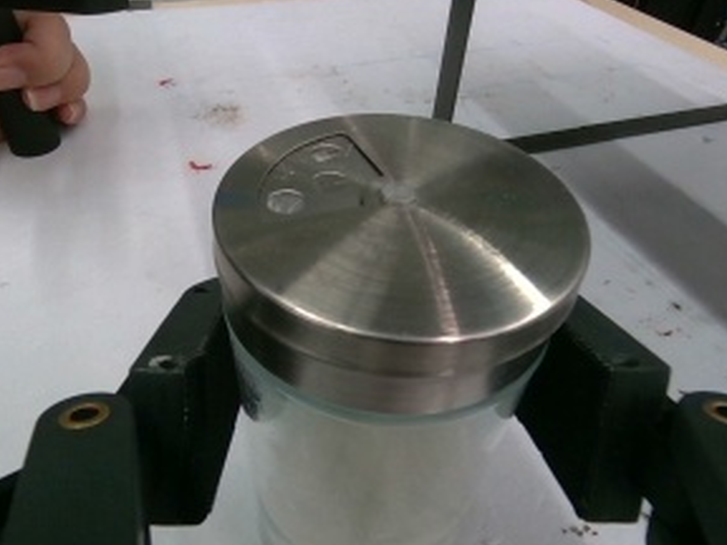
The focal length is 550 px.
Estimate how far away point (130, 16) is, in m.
0.406
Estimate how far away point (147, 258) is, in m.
0.214
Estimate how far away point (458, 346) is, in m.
0.047
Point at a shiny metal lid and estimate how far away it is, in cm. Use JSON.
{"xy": [402, 233], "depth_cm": 5.6}
